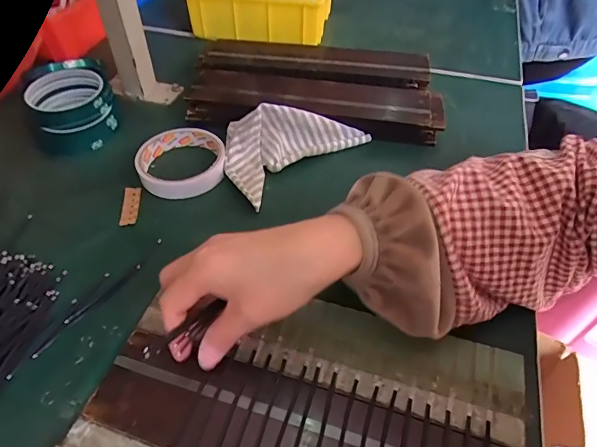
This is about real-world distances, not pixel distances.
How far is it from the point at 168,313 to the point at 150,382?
54mm

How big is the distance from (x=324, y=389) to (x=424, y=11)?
592mm

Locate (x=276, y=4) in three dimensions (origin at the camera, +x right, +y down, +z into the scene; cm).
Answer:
(-2.9, -28.6, 56.5)

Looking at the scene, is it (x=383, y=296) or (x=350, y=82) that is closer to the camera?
(x=383, y=296)

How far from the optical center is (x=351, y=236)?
10.30 inches

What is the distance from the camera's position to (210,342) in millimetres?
278

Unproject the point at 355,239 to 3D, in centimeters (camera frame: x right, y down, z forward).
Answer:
(3.5, 1.0, 26.1)

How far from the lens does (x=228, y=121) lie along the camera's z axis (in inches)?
18.79

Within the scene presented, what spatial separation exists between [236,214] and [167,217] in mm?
65

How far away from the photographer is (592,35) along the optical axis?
3.426 ft

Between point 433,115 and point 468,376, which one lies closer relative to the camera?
point 468,376

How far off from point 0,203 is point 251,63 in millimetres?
309

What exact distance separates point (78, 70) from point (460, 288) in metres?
0.46

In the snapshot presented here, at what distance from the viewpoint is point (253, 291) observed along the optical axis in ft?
0.83

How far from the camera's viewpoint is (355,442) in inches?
10.26

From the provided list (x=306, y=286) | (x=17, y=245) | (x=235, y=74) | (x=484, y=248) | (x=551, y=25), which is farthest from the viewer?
(x=551, y=25)

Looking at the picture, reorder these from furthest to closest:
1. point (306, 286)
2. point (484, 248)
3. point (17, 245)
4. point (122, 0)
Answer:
point (122, 0) → point (17, 245) → point (484, 248) → point (306, 286)

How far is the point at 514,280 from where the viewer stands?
0.973 feet

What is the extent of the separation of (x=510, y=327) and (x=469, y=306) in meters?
0.05

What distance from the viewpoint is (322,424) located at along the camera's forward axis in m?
0.27

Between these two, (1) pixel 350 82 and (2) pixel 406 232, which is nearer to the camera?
(2) pixel 406 232

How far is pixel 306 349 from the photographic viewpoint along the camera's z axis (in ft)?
0.99

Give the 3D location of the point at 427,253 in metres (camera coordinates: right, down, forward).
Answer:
(0.076, 0.018, 0.254)
